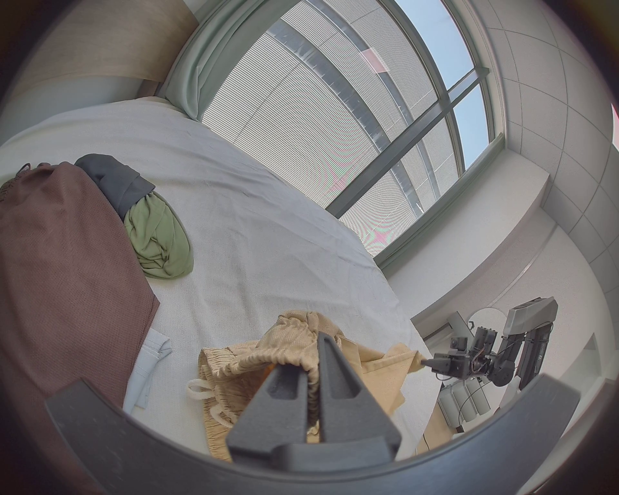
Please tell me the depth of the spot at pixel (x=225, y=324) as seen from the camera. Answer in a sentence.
Seen from the camera, the spot at pixel (x=225, y=324) lies at a depth of 21.2 centimetres.
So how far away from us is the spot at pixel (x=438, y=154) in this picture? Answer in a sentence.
Seen from the camera, the spot at pixel (x=438, y=154) lies at a depth of 133.5 centimetres.
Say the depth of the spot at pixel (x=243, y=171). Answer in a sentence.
The spot at pixel (x=243, y=171) has a depth from the camera of 65.1 centimetres.
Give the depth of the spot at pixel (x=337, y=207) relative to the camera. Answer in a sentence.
From the viewpoint of this photo, the spot at pixel (x=337, y=207) is 150.3 centimetres away.
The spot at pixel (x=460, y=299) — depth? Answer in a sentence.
Judging by eye, the spot at pixel (x=460, y=299) is 175.1 centimetres from the camera.
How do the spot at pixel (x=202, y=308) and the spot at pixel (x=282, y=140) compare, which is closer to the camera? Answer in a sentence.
Of the spot at pixel (x=202, y=308) and the spot at pixel (x=282, y=140), the shallower in depth is the spot at pixel (x=202, y=308).
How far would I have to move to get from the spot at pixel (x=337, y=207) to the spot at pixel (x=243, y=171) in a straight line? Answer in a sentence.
The direct distance between the spot at pixel (x=337, y=207) and the spot at pixel (x=243, y=171) works out to 101.0 centimetres.
